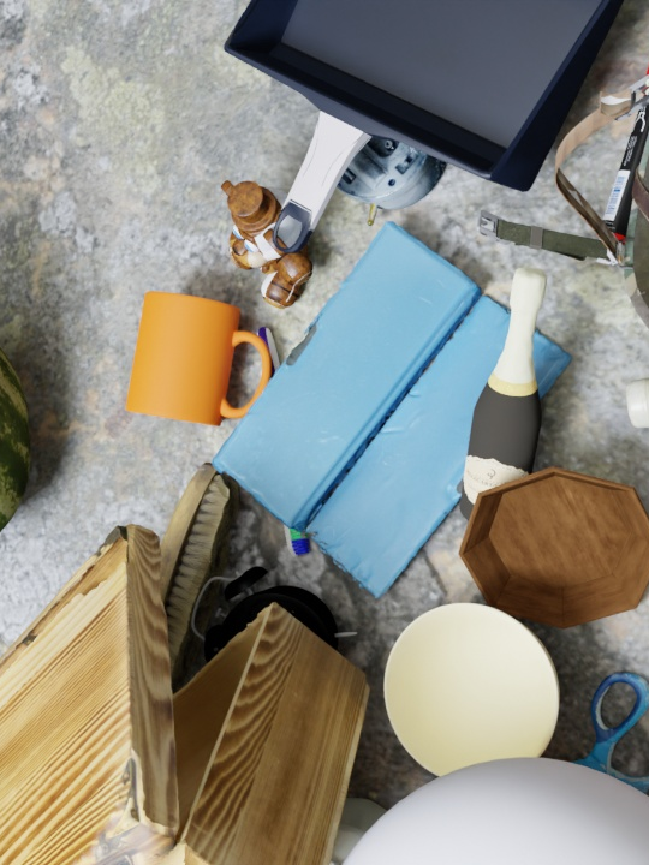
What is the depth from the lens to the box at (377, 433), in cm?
81.9
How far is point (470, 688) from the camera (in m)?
0.716
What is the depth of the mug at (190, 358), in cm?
87.8
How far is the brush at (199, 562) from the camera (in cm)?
87.9
